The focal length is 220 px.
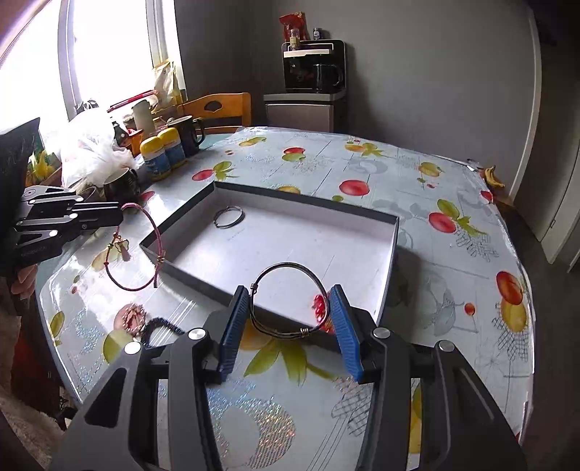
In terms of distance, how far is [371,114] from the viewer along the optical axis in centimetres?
117.9

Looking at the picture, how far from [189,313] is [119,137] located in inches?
24.04

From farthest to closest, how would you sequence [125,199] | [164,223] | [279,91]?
[279,91] > [125,199] > [164,223]

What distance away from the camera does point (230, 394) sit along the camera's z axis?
0.155 meters

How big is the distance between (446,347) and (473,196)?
45.9 cm

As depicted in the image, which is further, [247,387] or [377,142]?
[377,142]

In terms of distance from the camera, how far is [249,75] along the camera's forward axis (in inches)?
50.95

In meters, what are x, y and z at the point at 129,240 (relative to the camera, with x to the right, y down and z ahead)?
(-0.282, 0.004, 0.327)

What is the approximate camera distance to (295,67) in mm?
1107

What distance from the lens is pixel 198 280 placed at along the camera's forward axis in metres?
0.207

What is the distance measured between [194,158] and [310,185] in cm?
36.8

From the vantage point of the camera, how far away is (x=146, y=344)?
7.35 inches

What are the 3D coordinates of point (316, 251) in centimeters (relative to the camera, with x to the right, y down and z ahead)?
(3.6, 1.7, 27.1)

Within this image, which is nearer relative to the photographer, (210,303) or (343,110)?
(210,303)

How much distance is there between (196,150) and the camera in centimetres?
59.7

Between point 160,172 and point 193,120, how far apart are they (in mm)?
204

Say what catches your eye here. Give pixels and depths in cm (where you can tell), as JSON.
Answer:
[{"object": "shallow black box", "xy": [393, 250], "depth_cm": 21.2}, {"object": "pink braided cord bracelet", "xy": [140, 250]}, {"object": "dark wire bangle", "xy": [288, 301]}]

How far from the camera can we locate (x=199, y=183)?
44.8 centimetres
